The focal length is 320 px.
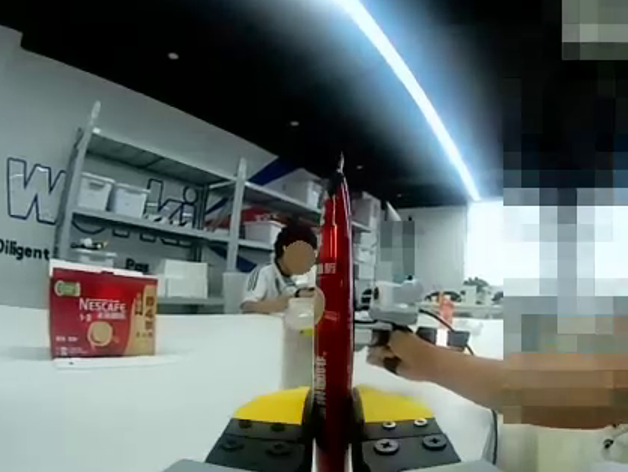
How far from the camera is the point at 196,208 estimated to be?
3.169 m

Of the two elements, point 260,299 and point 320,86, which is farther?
point 320,86

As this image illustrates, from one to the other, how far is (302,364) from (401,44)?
2.588 m

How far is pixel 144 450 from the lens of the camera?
0.799 feet

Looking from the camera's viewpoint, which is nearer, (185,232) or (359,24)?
(359,24)

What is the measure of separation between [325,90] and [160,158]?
1.656 m

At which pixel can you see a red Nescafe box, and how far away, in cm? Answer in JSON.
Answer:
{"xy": [102, 314], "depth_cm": 51.3}

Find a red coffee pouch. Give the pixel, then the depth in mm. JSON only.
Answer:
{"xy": [334, 344], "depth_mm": 97}

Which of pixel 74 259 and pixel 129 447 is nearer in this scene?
pixel 129 447

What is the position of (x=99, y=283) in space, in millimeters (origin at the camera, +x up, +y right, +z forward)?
(-89, -422, 515)

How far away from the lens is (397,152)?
4096mm

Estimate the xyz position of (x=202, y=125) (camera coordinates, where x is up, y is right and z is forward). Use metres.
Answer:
(1.207, -1.247, 3.202)

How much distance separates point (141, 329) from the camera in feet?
1.923

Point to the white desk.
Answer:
[8,405]

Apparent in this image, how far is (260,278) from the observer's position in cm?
175.8

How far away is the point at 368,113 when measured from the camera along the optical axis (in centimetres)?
322.2

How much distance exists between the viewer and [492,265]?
4.252 metres

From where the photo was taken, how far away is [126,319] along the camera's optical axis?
0.560 meters

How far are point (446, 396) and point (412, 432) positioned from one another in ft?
1.627

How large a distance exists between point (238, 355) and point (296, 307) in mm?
353
